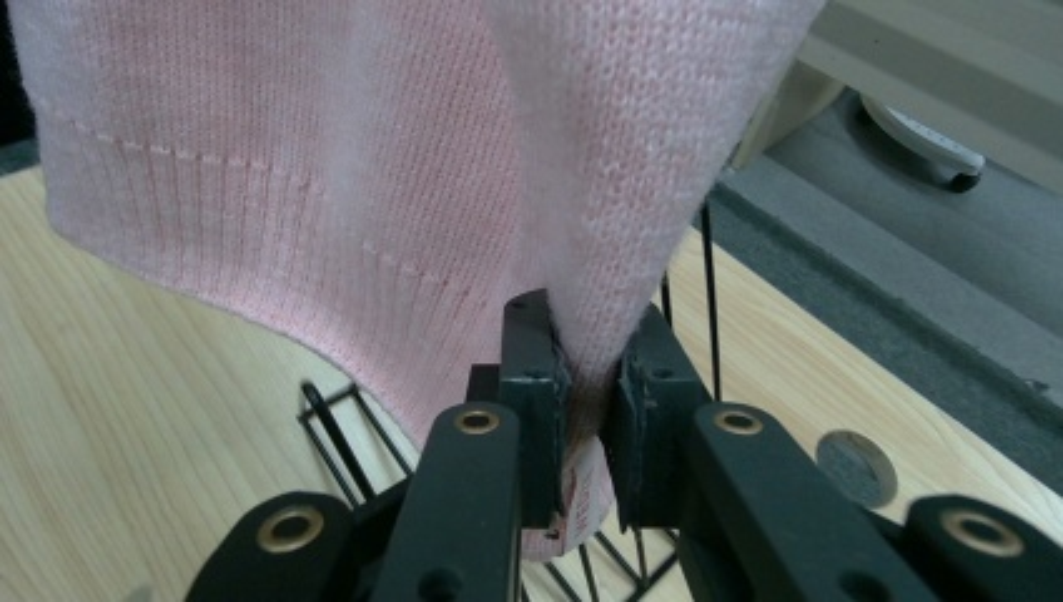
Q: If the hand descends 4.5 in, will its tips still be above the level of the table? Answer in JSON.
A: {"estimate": true}
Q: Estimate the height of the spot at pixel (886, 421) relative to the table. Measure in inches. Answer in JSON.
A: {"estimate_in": 0.0}
